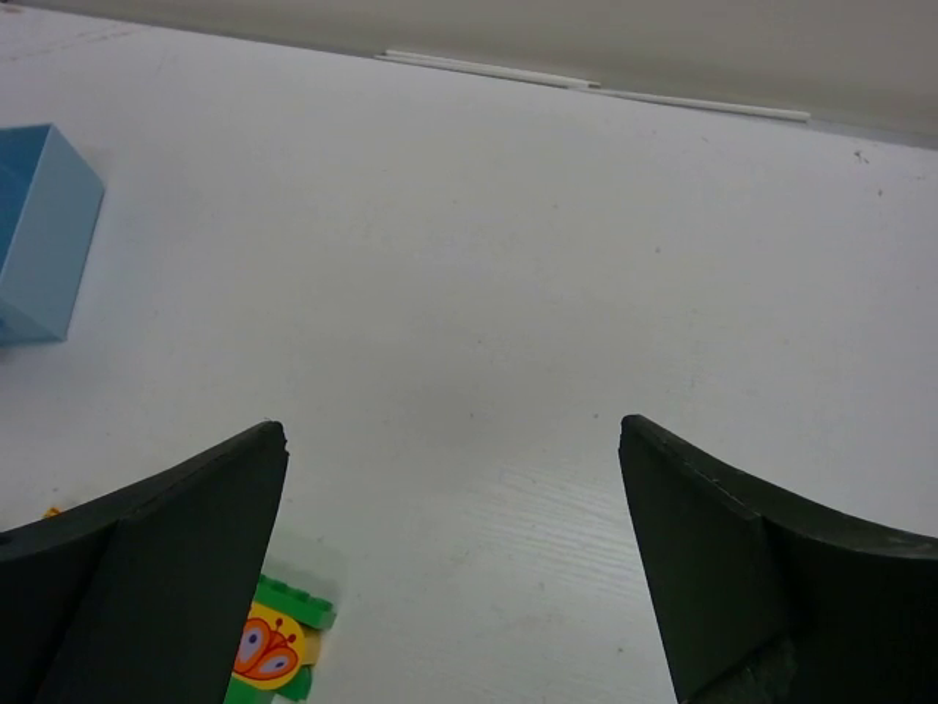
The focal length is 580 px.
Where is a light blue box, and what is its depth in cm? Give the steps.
Position in the image: (50, 191)
Opposite edges: (52, 125), (52, 341)
Size in pixels = 341 − 125 = 216 px
Physical size ≈ 17.6 cm
Distance = focal length × physical size / size in pixels = 580 × 17.6 / 216 = 47.3 cm
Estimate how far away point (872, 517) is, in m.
0.364
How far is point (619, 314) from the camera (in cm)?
44.0
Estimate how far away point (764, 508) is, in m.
0.084
